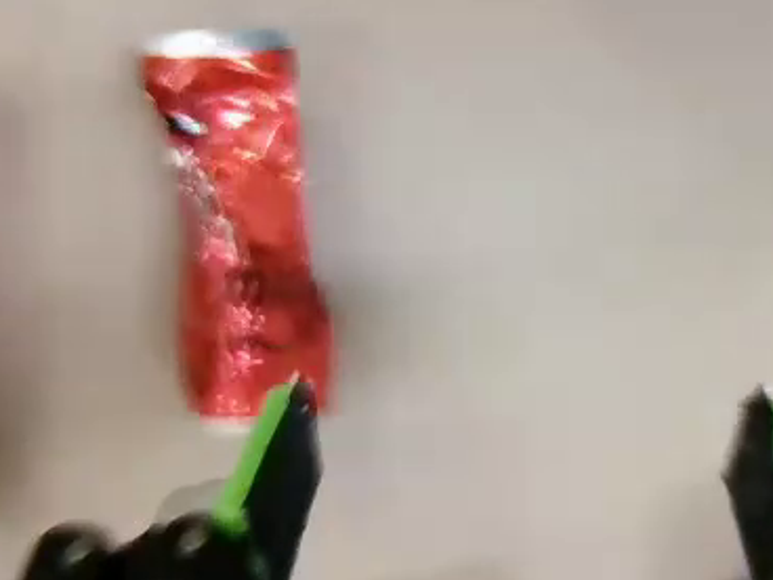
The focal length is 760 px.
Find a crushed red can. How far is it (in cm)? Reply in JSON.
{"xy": [255, 328], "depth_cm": 23.4}
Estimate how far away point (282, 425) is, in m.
0.131
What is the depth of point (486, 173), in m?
0.315
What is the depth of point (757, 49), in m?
0.365
